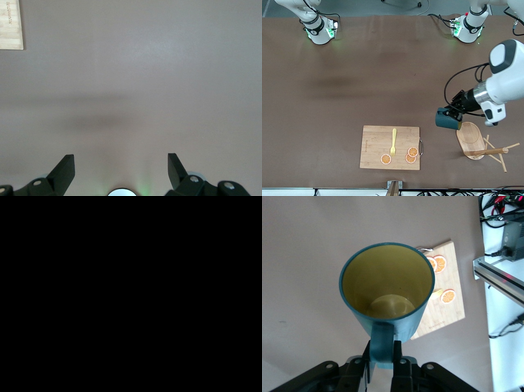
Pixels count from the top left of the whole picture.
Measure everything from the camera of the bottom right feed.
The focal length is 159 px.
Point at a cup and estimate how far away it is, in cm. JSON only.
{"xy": [387, 290], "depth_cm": 19.5}
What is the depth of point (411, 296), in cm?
18.8
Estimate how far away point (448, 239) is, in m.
0.472
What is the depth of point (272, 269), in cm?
42.1
